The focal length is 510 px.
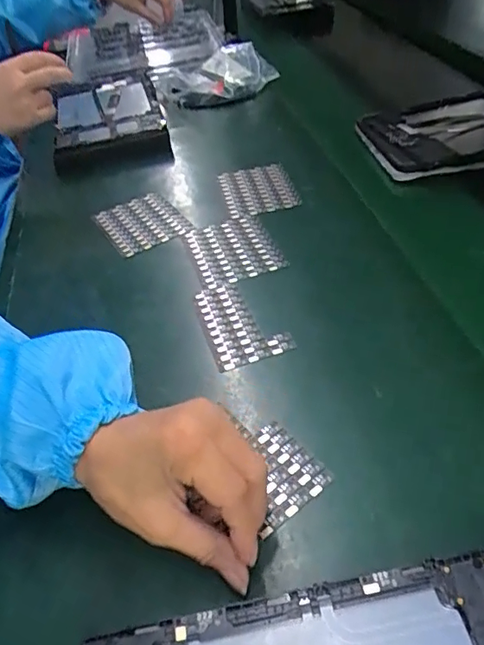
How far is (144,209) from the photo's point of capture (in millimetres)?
590

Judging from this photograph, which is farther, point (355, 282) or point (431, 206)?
point (431, 206)

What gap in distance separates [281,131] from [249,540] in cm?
71.4

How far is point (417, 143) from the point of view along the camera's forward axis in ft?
2.099

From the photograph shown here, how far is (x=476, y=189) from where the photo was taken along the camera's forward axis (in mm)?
606

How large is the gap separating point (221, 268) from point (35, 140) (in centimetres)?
40.7

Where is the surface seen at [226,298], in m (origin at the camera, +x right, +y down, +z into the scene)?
(-0.014, -0.021, 0.459)

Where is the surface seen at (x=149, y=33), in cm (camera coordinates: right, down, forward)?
(-17.3, -53.7, 95.4)

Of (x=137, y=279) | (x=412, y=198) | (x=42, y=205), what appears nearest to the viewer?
(x=137, y=279)

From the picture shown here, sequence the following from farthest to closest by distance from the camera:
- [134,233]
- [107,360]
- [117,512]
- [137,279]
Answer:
[134,233] → [137,279] → [107,360] → [117,512]

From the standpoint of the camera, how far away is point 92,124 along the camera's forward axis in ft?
2.388

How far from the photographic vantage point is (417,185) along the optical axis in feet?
1.993

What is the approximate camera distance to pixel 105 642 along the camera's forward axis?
9.86 inches

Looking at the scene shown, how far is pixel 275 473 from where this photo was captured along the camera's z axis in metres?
0.333

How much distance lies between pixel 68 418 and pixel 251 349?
162 mm

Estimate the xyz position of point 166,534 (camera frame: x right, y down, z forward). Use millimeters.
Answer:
(-40, 111, 270)

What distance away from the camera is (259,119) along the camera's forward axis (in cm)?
87.3

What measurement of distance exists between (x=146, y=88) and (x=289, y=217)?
393mm

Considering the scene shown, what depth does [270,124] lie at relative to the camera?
85.4cm

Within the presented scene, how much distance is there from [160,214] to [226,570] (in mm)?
403

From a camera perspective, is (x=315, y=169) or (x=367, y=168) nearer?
(x=367, y=168)

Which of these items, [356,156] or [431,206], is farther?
[356,156]

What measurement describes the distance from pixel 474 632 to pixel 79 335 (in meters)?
0.276
